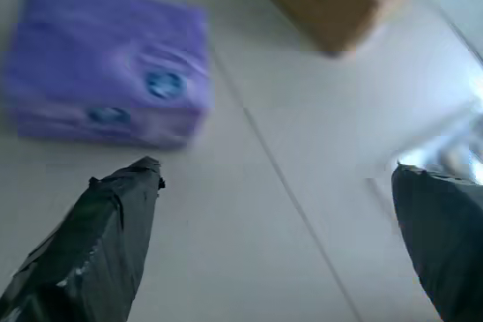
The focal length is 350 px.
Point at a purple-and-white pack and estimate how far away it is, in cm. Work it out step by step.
Location: (107, 65)
Opposite edges: (9, 50), (211, 89)
Span in the image = sqrt((211 - 9)^2 + (89 - 50)^2) = 206 px
Actual span ≈ 12.4 cm
Distance = focal length * actual span / span in the image = 350 * 12.4 / 206 = 21.1 cm
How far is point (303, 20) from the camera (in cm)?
40.0
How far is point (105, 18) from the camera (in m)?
0.233
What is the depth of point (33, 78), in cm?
19.9
